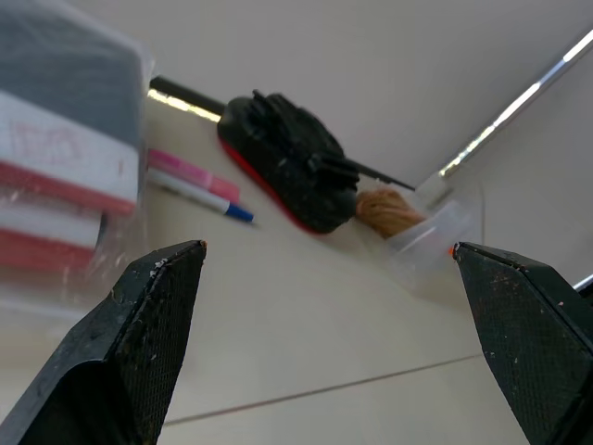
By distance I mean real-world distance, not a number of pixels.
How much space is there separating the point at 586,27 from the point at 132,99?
1.025 metres

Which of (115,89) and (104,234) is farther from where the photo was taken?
(115,89)

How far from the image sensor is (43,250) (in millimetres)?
209

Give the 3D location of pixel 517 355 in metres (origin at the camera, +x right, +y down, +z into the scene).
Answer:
(0.046, 0.027, 0.075)

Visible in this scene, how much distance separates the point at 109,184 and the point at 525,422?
24.9 cm

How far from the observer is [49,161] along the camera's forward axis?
0.722 ft

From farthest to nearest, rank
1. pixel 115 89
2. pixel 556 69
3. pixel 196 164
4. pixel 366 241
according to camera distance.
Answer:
pixel 556 69, pixel 366 241, pixel 196 164, pixel 115 89

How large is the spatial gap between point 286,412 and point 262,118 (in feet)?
1.083

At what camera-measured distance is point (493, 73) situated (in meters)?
0.840

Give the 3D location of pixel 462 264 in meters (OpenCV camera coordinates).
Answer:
(0.045, 0.011, 0.098)

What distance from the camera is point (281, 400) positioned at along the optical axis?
0.281m

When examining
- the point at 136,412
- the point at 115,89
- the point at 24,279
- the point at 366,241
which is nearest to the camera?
the point at 136,412

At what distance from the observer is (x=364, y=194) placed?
1.898 ft

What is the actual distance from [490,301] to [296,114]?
461mm

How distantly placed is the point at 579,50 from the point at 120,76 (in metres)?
0.979

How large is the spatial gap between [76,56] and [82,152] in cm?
12.2

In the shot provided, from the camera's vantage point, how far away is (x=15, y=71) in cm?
24.7

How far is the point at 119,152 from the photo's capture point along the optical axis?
268 mm

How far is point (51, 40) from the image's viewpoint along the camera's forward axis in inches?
11.74

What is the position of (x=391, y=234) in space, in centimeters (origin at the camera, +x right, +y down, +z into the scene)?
(15.1, 1.6, 57.2)

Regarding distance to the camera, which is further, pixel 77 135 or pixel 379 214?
pixel 379 214

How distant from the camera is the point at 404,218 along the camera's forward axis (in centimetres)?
56.5

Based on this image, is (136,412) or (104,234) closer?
(136,412)
